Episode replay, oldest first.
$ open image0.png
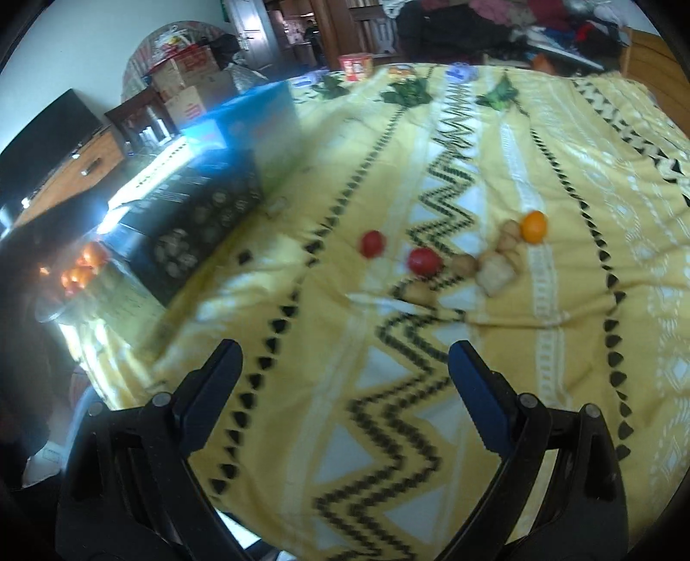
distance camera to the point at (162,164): 26.8 inches
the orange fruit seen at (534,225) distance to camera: 8.6 inches
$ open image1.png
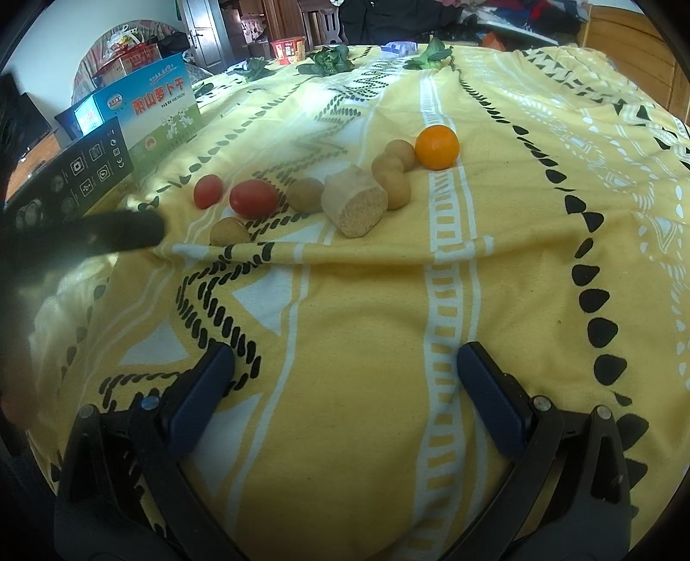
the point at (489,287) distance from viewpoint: 4.1 inches
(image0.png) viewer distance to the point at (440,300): 8.5 inches
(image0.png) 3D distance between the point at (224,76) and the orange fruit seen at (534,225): 84.8 inches
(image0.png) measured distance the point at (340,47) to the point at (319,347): 87.7 inches
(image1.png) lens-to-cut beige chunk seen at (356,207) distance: 5.0 inches
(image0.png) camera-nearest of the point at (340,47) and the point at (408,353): the point at (408,353)
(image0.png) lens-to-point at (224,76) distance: 56.2 inches
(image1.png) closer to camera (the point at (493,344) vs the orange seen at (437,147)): the point at (493,344)
